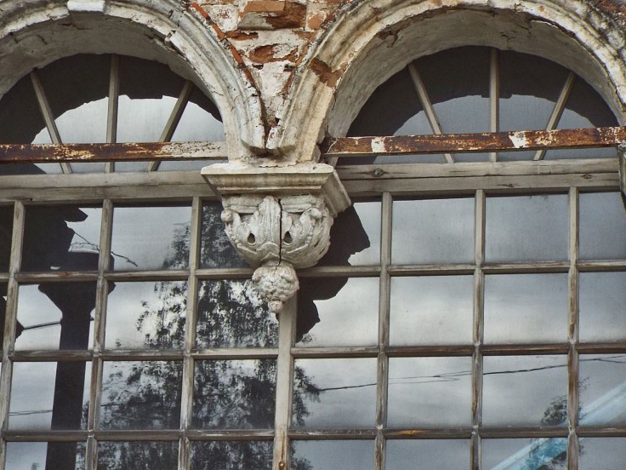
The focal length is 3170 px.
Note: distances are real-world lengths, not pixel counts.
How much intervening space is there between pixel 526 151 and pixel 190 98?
155cm

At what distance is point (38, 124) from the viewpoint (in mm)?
14215

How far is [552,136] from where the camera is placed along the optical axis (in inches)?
511

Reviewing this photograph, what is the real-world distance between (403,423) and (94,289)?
1584 mm

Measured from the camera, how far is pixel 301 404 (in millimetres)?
13141

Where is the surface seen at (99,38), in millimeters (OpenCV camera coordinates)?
(-946, -871, 14085)

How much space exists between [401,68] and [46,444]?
7.50ft

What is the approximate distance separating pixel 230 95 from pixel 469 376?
1.56 metres

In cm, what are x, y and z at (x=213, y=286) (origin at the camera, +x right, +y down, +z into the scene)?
(-42, 22, 1353)

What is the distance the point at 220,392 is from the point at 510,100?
1.82 meters

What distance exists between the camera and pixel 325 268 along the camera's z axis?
1343 centimetres

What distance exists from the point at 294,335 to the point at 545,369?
1.11 m

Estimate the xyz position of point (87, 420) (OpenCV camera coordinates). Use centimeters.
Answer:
(-95, 78, 1329)

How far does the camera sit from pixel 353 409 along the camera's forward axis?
1307cm

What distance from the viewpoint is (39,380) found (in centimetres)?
1347

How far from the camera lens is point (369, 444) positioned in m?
12.9

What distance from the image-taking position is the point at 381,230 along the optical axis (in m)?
13.5

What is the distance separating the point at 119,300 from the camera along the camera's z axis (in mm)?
13618
